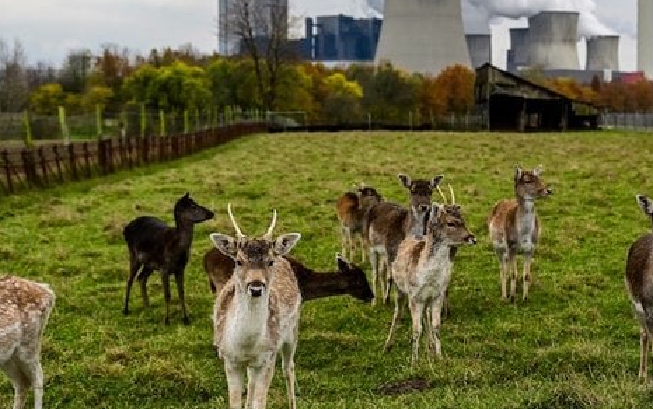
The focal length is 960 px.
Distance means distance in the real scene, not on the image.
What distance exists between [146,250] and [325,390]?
12.0 ft

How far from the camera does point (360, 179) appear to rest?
24.0 m

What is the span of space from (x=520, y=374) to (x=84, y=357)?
3982mm

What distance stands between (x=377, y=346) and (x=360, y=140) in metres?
38.7

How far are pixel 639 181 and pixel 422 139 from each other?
26158mm

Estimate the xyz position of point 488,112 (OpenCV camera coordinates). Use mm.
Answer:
(11254, -6367, 66048)

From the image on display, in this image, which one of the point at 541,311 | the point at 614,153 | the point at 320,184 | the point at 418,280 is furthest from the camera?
the point at 614,153

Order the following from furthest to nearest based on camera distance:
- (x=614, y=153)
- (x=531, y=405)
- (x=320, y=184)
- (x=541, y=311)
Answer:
(x=614, y=153) → (x=320, y=184) → (x=541, y=311) → (x=531, y=405)

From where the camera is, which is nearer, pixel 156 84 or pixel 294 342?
pixel 294 342

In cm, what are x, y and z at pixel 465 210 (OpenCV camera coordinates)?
(268, 12, 1835)

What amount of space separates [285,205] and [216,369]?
10530mm

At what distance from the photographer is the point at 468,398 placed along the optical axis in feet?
24.3

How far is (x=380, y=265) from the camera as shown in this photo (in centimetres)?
1242

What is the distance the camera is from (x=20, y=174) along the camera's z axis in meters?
22.4

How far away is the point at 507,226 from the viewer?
37.4ft

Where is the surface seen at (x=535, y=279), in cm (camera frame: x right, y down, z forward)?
(265, 95, 1210)

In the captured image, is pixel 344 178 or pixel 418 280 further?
pixel 344 178

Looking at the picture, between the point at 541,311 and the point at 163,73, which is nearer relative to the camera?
the point at 541,311

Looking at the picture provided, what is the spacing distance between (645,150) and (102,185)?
21.1m

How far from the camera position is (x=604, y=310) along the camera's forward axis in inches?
413

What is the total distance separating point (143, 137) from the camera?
30553 mm

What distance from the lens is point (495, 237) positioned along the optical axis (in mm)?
11540

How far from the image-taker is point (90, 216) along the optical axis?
18.6 m
